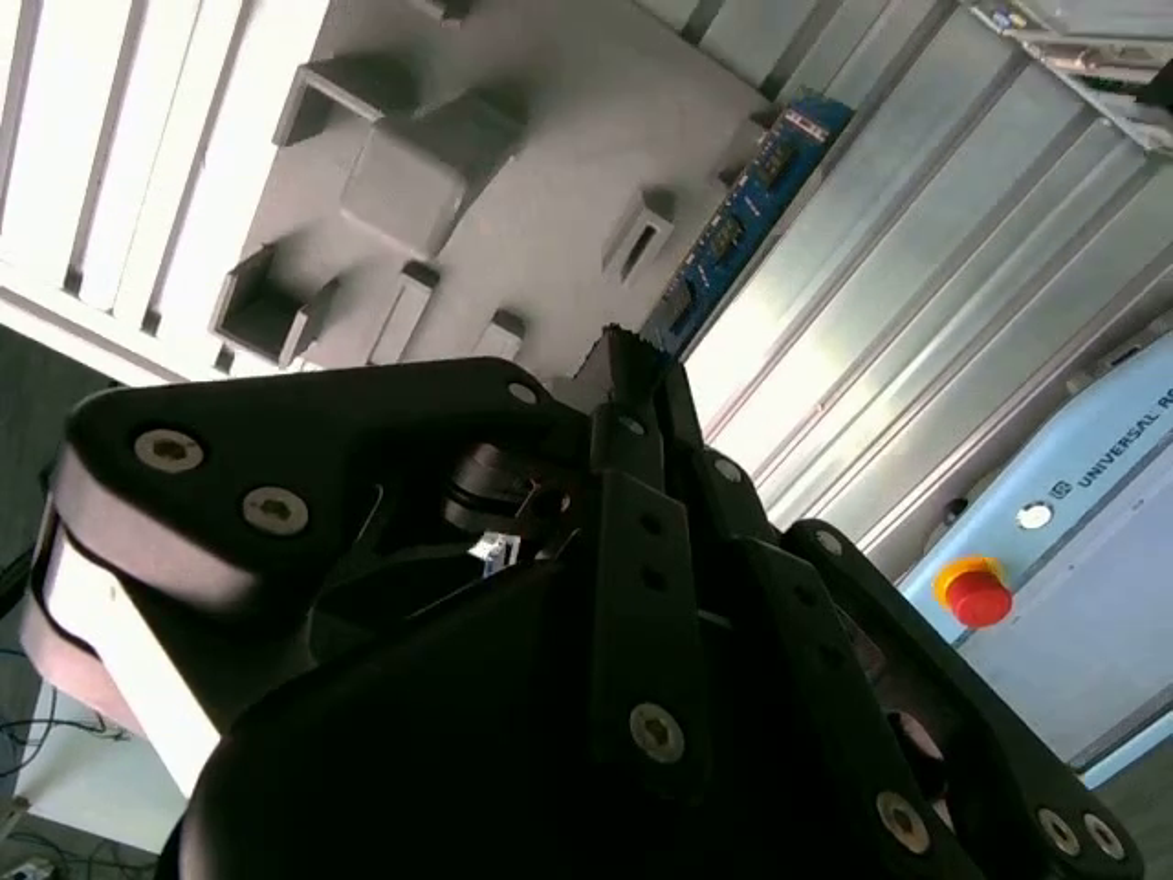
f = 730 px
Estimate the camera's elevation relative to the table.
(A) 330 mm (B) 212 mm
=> (A)
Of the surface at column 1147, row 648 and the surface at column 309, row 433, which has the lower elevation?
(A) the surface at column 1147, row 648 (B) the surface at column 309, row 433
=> (A)
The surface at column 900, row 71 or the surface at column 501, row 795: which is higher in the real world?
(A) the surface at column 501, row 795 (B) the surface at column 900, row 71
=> (A)
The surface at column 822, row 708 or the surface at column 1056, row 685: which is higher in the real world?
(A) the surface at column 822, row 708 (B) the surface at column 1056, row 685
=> (A)
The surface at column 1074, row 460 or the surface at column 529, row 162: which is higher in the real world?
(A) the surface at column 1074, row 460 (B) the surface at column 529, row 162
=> (A)
